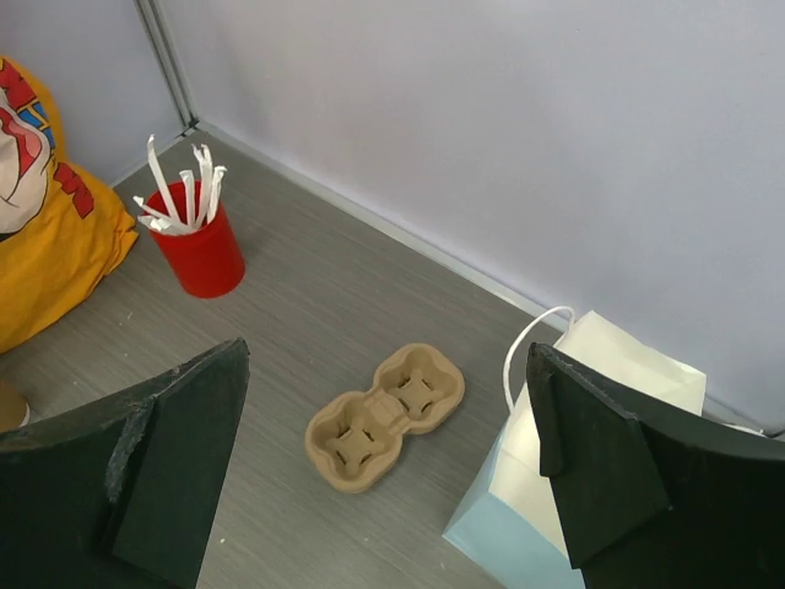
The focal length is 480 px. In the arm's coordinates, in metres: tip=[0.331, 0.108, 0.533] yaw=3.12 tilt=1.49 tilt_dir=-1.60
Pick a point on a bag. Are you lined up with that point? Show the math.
Bag: pixel (505, 527)
Going straight down, the gripper lands at: (365, 556)
Error right in the picture ≈ 0.113 m
Error up in the picture ≈ -0.002 m
Picture right, in the arm's axes = (cos(yaw), sin(yaw)) = (cos(3.12), sin(3.12)) = (-1.000, 0.022)
Picture up, in the arm's axes = (-sin(yaw), cos(yaw)) = (-0.022, -1.000)
Move = error right × picture right + error up × picture up = 0.113 × (-1.000, 0.022) + (-0.002) × (-0.022, -1.000) = (-0.113, 0.004) m
Target = tip + move = (0.331, 0.108) + (-0.113, 0.004) = (0.218, 0.112) m
Distance to move = √((-0.113)² + 0.004²) = 0.113 m
Lined up (within 0.02 m)? 0.113 ≥ 0.02, so no
